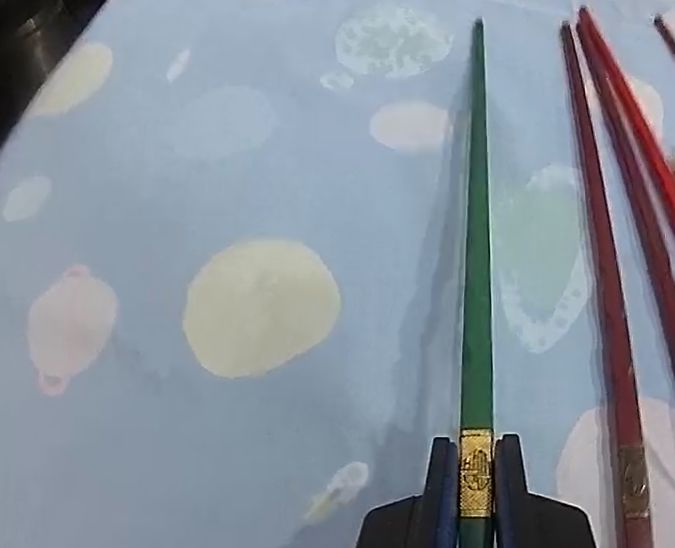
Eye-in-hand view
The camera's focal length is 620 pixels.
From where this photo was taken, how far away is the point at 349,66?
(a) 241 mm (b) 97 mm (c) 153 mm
(a) 241 mm
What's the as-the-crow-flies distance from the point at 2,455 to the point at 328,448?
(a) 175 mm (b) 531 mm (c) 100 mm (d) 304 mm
(c) 100 mm
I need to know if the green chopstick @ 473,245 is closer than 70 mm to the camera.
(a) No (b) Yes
(a) No
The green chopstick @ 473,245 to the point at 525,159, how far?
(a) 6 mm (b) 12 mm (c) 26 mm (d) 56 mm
(d) 56 mm
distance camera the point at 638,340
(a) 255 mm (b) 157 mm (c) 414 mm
(b) 157 mm
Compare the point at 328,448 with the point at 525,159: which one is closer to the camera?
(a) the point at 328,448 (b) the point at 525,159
(a) the point at 328,448
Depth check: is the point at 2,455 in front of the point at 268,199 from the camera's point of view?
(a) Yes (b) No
(a) Yes
